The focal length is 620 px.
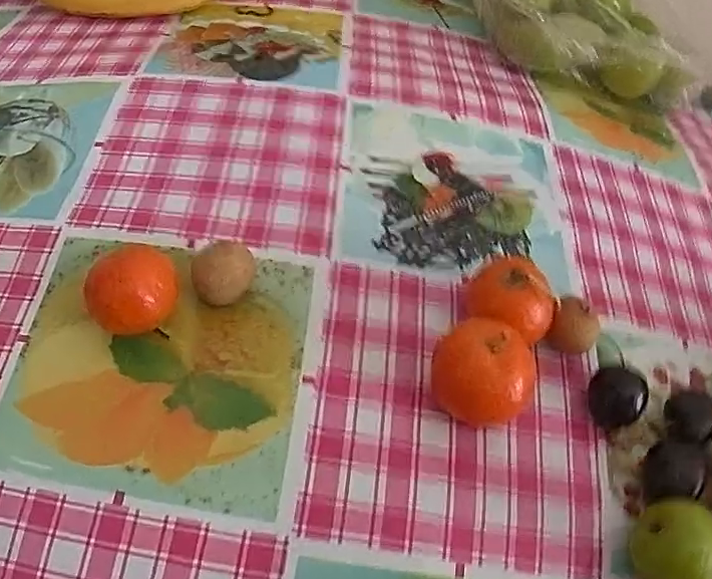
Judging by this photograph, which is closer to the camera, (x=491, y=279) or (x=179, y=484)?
(x=179, y=484)

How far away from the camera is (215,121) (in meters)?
0.324

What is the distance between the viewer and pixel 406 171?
0.321 meters

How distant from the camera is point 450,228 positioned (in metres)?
0.301

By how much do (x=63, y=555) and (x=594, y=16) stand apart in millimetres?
471

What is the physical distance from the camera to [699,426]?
237 millimetres

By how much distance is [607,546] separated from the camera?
215 mm

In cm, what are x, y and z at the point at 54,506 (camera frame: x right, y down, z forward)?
(-10.4, 7.4, 18.6)

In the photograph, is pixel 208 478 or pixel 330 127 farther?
pixel 330 127

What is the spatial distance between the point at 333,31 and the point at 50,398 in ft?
1.039

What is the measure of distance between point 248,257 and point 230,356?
4.1 cm

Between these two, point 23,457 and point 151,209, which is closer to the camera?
point 23,457

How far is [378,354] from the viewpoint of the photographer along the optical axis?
24.9cm

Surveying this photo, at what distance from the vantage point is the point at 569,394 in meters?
0.255

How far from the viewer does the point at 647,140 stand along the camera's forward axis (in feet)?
1.284

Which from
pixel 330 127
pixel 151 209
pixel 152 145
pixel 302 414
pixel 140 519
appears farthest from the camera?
pixel 330 127

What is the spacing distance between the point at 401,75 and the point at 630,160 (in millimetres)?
154

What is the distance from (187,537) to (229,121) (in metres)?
0.223

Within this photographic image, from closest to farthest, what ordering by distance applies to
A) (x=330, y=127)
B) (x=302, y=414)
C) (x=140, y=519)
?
1. (x=140, y=519)
2. (x=302, y=414)
3. (x=330, y=127)

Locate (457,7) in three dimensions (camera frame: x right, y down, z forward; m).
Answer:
(0.095, -0.234, 0.470)

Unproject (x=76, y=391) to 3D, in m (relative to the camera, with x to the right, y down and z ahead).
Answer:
(-0.106, 0.037, 0.216)

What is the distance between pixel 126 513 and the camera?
7.51 inches

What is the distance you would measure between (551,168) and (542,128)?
36 millimetres
